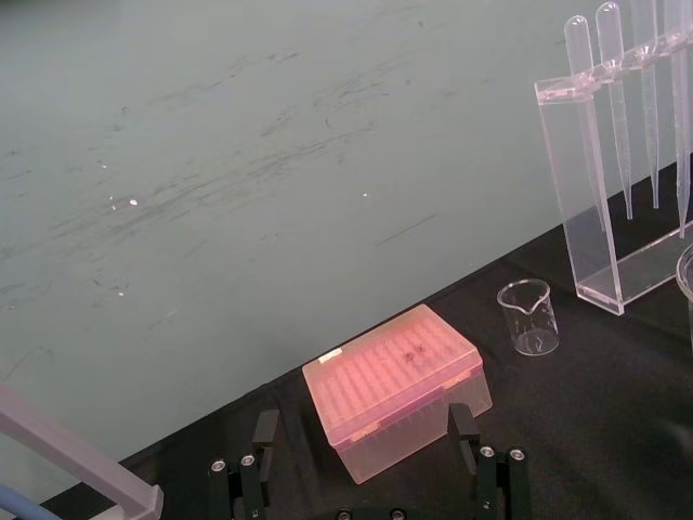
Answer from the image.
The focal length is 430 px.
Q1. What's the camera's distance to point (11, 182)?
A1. about 52.4 cm

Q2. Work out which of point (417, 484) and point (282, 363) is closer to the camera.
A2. point (417, 484)

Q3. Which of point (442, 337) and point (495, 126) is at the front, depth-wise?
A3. point (442, 337)

